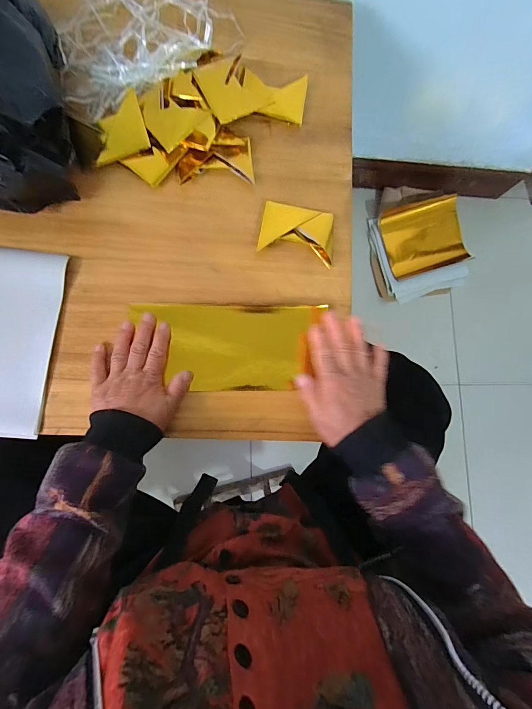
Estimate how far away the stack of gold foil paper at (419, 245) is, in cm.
93.9
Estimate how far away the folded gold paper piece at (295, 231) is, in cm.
43.3
